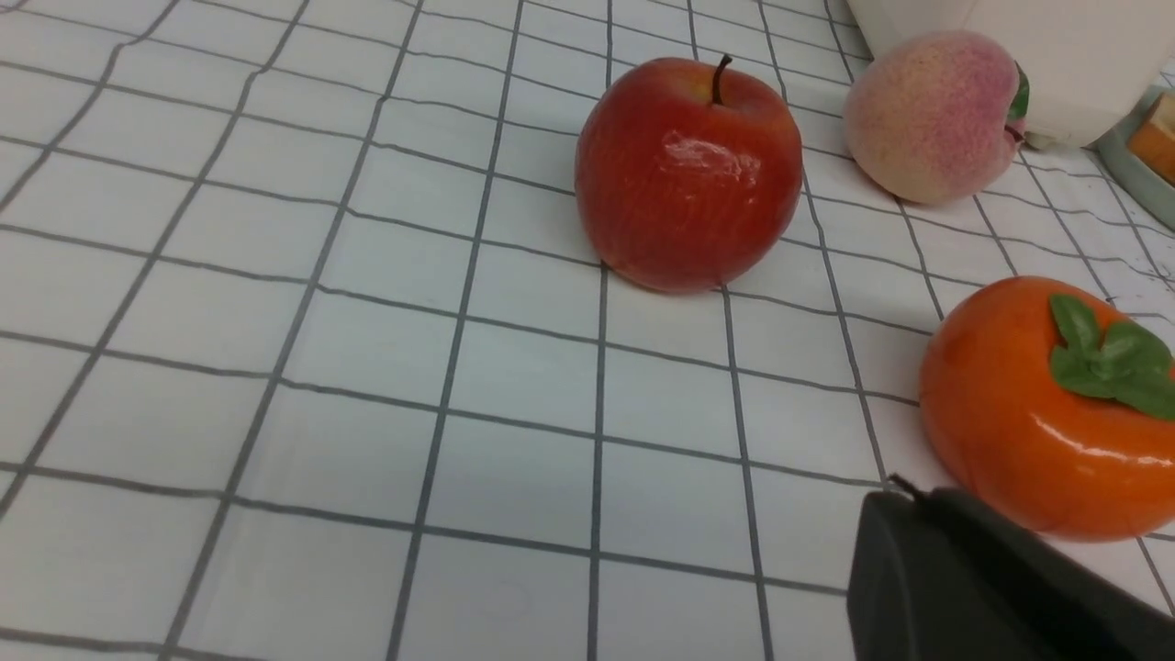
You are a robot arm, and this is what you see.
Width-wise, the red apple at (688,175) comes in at 0.074 m.
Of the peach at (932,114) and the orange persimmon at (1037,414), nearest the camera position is the orange persimmon.
